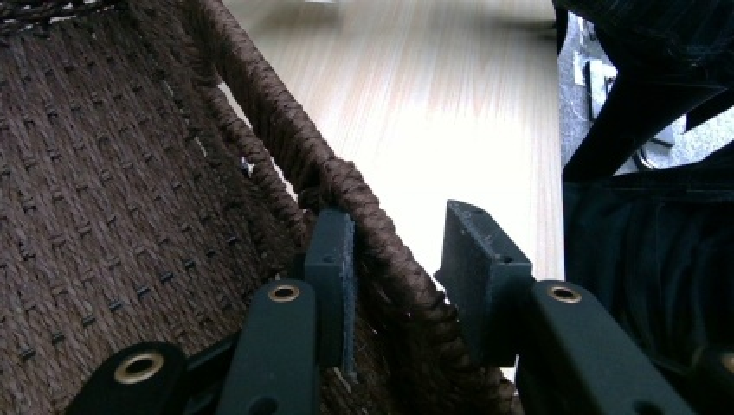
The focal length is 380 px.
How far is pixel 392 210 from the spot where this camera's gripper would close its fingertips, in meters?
0.12

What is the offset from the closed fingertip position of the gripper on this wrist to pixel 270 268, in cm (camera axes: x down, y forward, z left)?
(2.5, 8.7, 6.1)

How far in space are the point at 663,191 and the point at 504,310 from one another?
39.5 cm

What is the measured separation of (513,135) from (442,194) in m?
0.08

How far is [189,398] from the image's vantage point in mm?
62

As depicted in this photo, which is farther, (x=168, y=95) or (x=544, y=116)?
(x=544, y=116)

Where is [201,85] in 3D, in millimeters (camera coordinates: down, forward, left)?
(-68, 209, 92)

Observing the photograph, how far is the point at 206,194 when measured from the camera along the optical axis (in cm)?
21.2

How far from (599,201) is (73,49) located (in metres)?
0.45

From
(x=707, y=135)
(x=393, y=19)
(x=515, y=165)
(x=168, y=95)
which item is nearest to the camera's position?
(x=168, y=95)

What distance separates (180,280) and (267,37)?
0.19 meters

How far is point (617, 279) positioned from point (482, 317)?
29.2 cm

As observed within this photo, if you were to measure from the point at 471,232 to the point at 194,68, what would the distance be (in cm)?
18.8

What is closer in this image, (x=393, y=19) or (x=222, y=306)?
(x=222, y=306)

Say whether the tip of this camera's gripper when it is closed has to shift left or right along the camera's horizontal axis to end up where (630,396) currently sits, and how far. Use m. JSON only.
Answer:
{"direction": "right", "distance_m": 0.026}

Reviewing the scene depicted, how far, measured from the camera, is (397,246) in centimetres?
9.5

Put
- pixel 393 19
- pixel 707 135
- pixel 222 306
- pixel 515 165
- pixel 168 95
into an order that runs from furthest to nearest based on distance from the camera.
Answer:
pixel 707 135
pixel 393 19
pixel 515 165
pixel 168 95
pixel 222 306

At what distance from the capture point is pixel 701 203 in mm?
335

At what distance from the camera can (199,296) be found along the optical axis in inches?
7.45

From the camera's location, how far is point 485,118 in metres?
0.28

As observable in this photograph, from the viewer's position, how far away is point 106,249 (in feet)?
0.62

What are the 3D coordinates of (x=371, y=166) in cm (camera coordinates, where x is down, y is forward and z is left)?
(-2.7, 24.4, -0.3)

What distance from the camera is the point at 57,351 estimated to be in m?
0.17

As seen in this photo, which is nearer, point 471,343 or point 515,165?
point 471,343

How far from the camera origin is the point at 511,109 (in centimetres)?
28.9

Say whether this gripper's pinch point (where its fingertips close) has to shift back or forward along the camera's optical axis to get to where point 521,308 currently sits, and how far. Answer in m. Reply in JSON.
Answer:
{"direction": "back", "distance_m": 0.038}

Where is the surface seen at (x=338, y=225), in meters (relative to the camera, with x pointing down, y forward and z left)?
(0.004, 0.093, 0.007)
